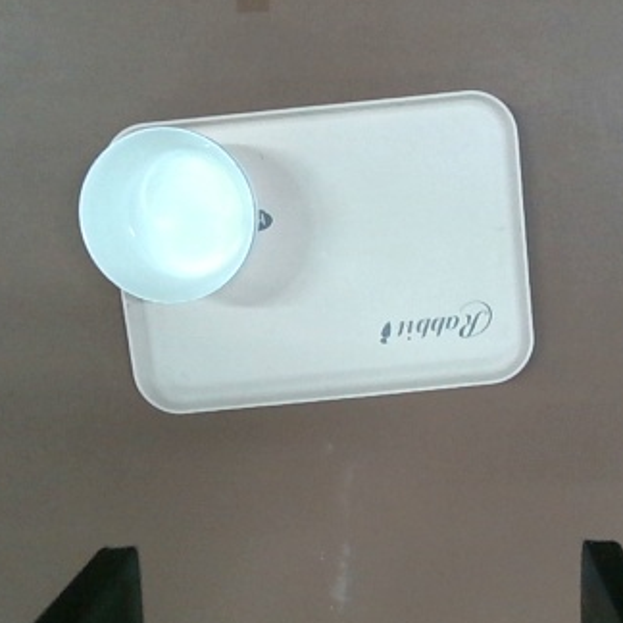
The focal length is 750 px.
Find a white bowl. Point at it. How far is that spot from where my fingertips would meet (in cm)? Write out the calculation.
Where the fingertips would meet: at (364, 557), depth ≈ 16.4 cm
White bowl: at (168, 204), depth ≈ 53.9 cm
Forward = object depth - fingertip depth = 53.9 - 16.4 = 37.5 cm
Right of the fingertips ≈ -16.6 cm
Down from the fingertips ≈ -11.4 cm
Distance = √(forward² + right² + down²) = √(37.5² + (-16.6)² + (-11.4)²) = 42.6 cm
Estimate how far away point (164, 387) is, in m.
0.574
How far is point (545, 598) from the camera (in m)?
0.602
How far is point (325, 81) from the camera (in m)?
0.548
